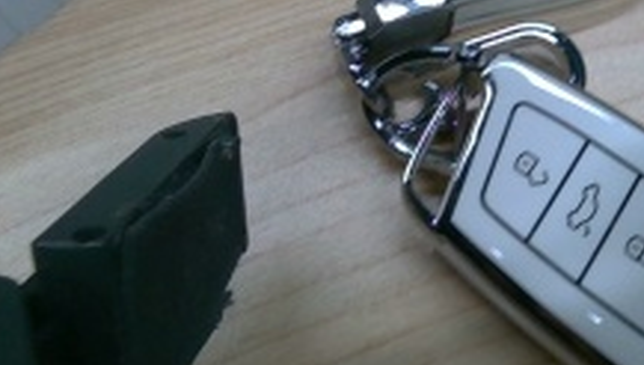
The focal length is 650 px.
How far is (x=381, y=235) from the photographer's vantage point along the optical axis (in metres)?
0.120

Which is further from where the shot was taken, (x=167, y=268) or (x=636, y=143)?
(x=636, y=143)

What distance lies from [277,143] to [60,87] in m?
0.045

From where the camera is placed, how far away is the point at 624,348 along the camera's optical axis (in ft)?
0.313

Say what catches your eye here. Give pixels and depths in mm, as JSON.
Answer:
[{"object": "key fob", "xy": [595, 235], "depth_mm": 100}]

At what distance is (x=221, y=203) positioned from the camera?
0.294ft

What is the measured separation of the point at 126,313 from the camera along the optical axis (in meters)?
0.069

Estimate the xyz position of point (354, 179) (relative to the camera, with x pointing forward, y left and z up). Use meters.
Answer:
(0.124, -0.007, 0.001)

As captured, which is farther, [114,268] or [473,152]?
[473,152]

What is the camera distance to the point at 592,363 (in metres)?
0.098

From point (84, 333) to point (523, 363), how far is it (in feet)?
0.238

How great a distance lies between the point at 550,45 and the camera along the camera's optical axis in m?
0.127

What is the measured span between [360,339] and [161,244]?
0.166 feet

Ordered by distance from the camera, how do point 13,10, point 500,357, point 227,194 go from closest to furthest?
point 227,194 → point 500,357 → point 13,10

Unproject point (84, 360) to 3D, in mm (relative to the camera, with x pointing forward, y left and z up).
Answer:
(71, 23, -18)

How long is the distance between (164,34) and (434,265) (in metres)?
0.073

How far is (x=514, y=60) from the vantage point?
0.097 m

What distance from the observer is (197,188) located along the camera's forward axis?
0.082 meters
